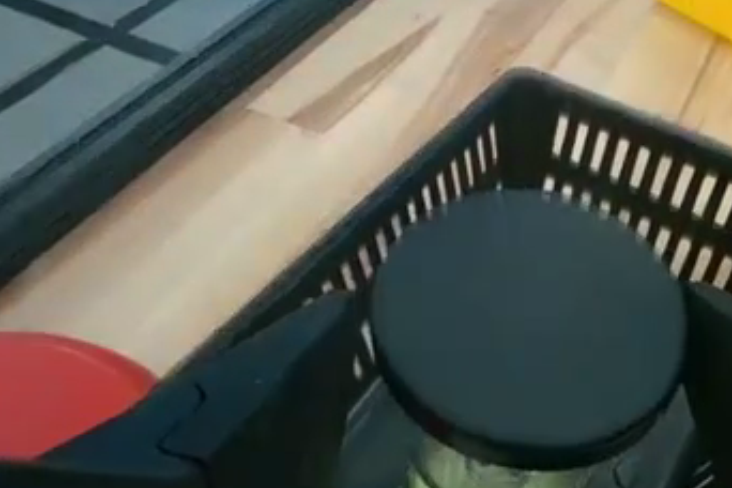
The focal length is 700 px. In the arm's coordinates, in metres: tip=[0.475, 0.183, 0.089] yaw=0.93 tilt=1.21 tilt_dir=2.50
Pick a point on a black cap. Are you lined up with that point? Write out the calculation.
Black cap: pixel (521, 326)
Going straight down, the gripper lands at: (524, 313)
Gap right in the picture ≈ -0.002 m
Gap up in the picture ≈ -0.010 m
Picture right, in the arm's axes = (cos(yaw), sin(yaw)) = (cos(0.93), sin(0.93)) = (0.598, 0.802)
Picture up, in the arm's axes = (-sin(yaw), cos(yaw)) = (-0.802, 0.598)
Move = gap right · picture right + gap up · picture up = -0.002 · (0.598, 0.802) + (-0.010) · (-0.802, 0.598) = (0.007, -0.008) m
New position = tip + move = (0.475, 0.183) + (0.007, -0.008) = (0.482, 0.175) m
Distance to move = √(0.007² + (-0.008)²) = 0.011 m
Lined up (within 0.02 m)? 0.011 < 0.02, so yes
